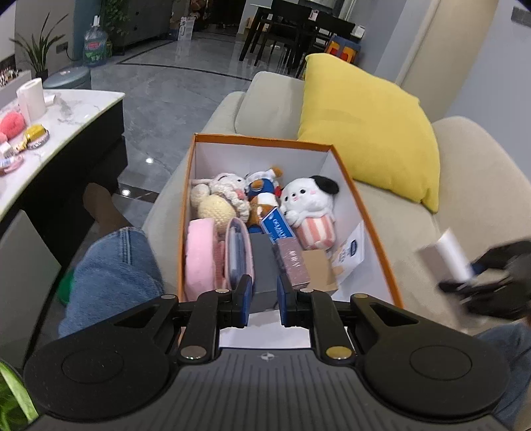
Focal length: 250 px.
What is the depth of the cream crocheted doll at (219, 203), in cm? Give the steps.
True size ~ 6.3 cm
Endpoints: (197, 209), (246, 197)
Apparent size = sqrt((246 - 197)**2 + (209 - 197)**2) = 50 px
Depth = focal length * true size / apparent size = 250 * 6.3 / 50 = 31.5 cm
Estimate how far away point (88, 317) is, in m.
0.195
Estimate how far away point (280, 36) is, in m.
2.167
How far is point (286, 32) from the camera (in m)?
2.086
